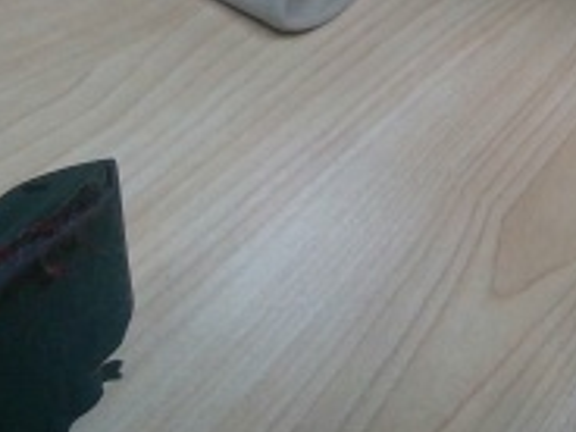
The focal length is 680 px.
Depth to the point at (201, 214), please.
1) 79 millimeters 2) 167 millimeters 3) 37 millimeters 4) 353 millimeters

2)

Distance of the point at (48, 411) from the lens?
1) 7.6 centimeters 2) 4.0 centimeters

1)

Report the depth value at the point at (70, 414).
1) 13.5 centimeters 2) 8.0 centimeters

2)

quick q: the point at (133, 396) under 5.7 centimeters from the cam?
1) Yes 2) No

2)

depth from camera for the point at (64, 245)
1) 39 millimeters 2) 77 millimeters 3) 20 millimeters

2)

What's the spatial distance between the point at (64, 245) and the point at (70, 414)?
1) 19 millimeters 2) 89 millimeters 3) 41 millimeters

1)

